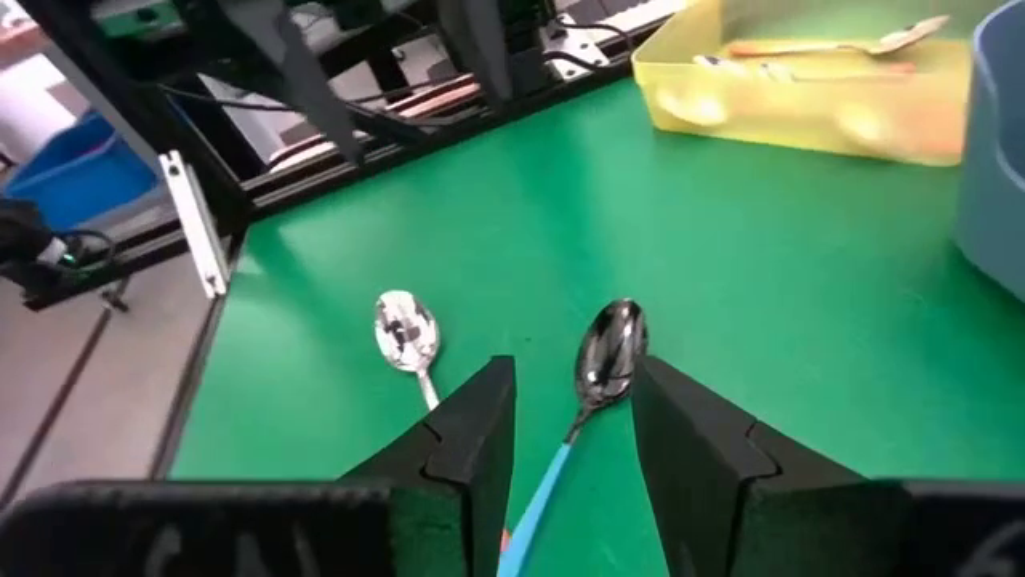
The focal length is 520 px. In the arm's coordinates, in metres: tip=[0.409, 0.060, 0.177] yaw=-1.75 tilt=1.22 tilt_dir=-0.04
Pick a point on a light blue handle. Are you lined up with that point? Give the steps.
Light blue handle: at (543, 488)
Spot straight below the gripper: below the picture
Gap right in the picture ~ -0.056 m
Gap up in the picture ~ 0.065 m
Picture right, in the arm's axes = (cos(yaw), sin(yaw)) = (cos(-1.75), sin(-1.75)) = (-0.178, -0.984)
Picture up, in the arm's axes = (-sin(yaw), cos(yaw)) = (0.984, -0.178)
Move = gap right * picture right + gap up * picture up = -0.056 * (-0.178, -0.984) + 0.065 * (0.984, -0.178) = (0.074, 0.044) m
New position = tip + move = (0.409, 0.060) + (0.074, 0.044) = (0.483, 0.104) m
Length of the move = sqrt(0.074**2 + 0.044**2) = 0.086 m
Lined up (within 0.02 m)? 0.086 >= 0.02, so no
